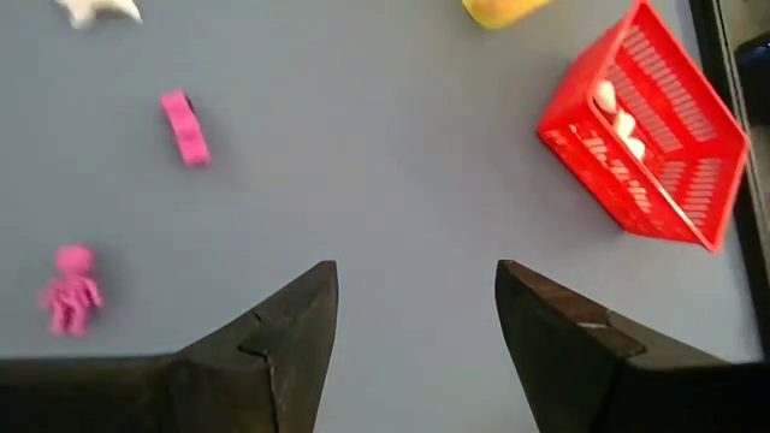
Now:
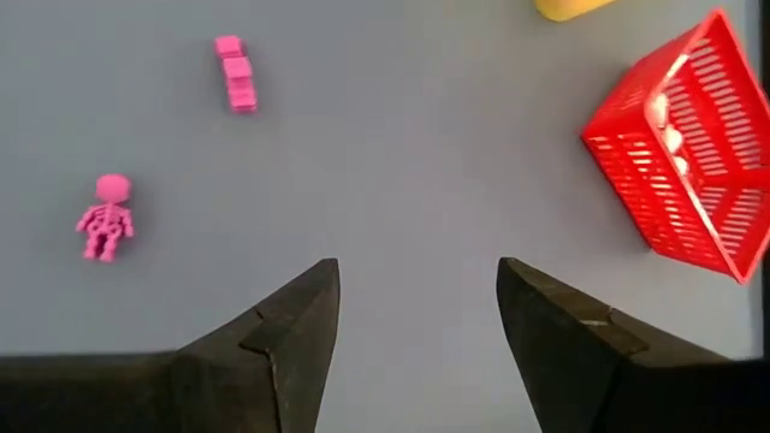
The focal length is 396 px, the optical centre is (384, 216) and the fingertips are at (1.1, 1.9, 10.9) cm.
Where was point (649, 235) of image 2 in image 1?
[618, 217]
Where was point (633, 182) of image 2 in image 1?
[593, 169]
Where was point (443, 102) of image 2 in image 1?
[396, 120]
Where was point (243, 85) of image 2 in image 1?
[192, 136]
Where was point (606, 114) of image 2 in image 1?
[557, 109]
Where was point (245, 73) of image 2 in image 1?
[192, 124]
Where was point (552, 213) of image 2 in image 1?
[521, 210]
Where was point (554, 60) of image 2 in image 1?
[499, 65]
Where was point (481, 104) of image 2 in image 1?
[435, 115]
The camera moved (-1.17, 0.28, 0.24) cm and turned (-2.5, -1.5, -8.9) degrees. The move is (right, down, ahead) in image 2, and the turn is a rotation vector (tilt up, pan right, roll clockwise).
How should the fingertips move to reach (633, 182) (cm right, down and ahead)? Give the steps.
In image 1: (593, 169)
Lens distortion: small
With the camera's turn undone = (593, 169) rotated by (2.5, 1.5, 8.9) degrees = (614, 185)
Parallax in x = 614 - 633 = -19 px
Pixels from centre = 614 - 384 = 230 px
Depth = (focal length · move right - pixels from centre · move ahead) / parallax = (396 · (-1.17) - 230 · 0.24) / (-19) = (-463.32 - 55.2) / (-19) = -518.52 / (-19) = 27.3 cm
Right of the camera ≈ 17.4 cm
Down from the camera ≈ -2.4 cm
From the fingertips = (right, down, depth) - fingertips = (17.4, -2.4, 27.3) - (1.1, 1.9, 10.9) = (16.3, -4.3, 16.4) cm
Would the fingertips close on that exact spot? no
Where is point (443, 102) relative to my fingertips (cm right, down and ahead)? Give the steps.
In image 1: (396, 120)
Lens distortion: small
With the camera's turn undone = (396, 120) rotated by (2.5, 1.5, 8.9) degrees = (423, 105)
Parallax in x = 423 - 443 = -20 px
Pixels from centre = 423 - 384 = 39 px
Depth = (focal length · move right - pixels from centre · move ahead) / parallax = (396 · (-1.17) - 39 · 0.24) / (-20) = (-463.32 - 9.36) / (-20) = -472.68 / (-20) = 23.6 cm
Right of the camera = (x - centre x) · depth / focal length = (443 - 384) · 23.6 / 396 = 3.5 cm
Down from the camera = (y - centre y) · depth / focal length = (102 - 216) · 23.6 / 396 = -6.8 cm
From the fingertips = (right, down, depth) - fingertips = (3.5, -6.8, 23.6) - (1.1, 1.9, 10.9) = (2.4, -8.7, 12.7) cm
Would the fingertips close on that exact spot? no
